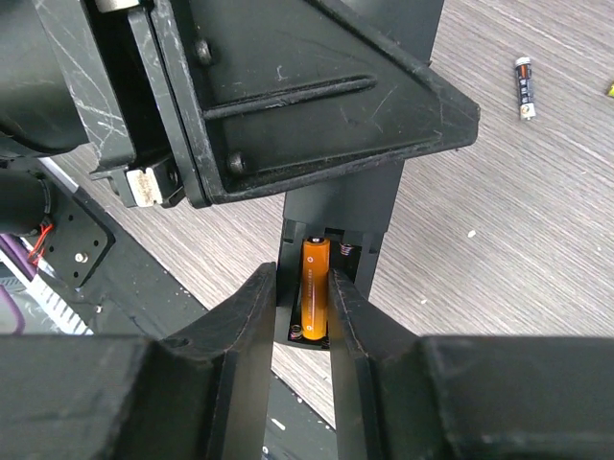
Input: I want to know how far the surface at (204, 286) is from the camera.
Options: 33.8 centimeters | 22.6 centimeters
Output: 33.8 centimeters
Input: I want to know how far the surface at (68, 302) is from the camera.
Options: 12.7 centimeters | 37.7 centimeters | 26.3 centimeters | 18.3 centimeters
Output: 37.7 centimeters
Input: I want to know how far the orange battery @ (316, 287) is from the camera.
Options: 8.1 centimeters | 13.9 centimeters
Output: 13.9 centimeters
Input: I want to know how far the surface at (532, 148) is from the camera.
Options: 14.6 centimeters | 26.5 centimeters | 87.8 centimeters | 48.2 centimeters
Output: 26.5 centimeters
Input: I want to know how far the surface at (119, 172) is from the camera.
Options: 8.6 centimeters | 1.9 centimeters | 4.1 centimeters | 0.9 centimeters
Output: 8.6 centimeters
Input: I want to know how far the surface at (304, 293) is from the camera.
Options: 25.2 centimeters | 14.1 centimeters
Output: 14.1 centimeters
